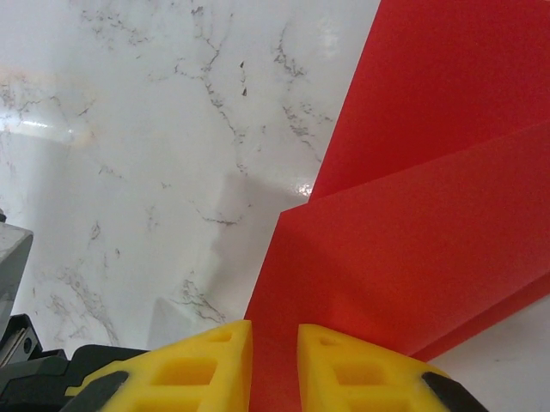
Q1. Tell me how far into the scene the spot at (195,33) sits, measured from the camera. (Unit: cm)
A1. Roughly 13.8 cm.

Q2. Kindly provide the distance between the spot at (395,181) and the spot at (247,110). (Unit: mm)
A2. roughly 73 mm

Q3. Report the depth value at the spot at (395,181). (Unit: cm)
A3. About 6.6 cm from the camera.

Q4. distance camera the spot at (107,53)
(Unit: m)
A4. 0.179 m.

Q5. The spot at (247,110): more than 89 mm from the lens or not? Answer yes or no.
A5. yes

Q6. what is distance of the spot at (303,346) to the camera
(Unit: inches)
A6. 3.1 in.

